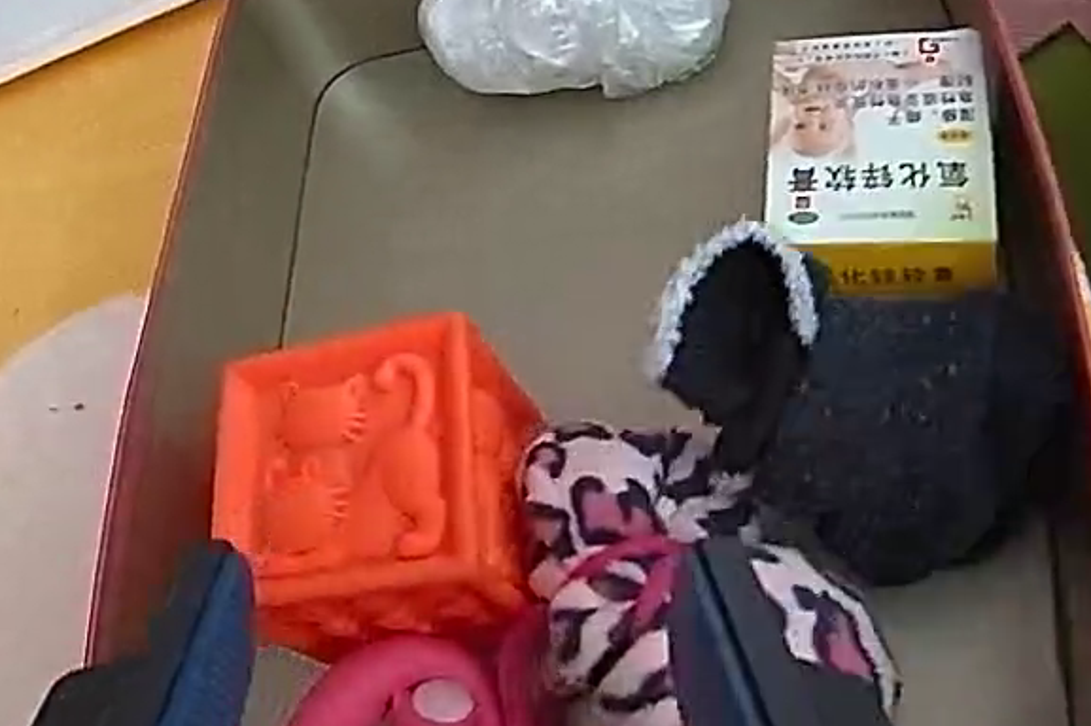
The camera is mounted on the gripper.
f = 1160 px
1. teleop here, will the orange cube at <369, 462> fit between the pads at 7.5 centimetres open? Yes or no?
Yes.
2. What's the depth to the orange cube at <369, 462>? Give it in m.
Roughly 0.210 metres.
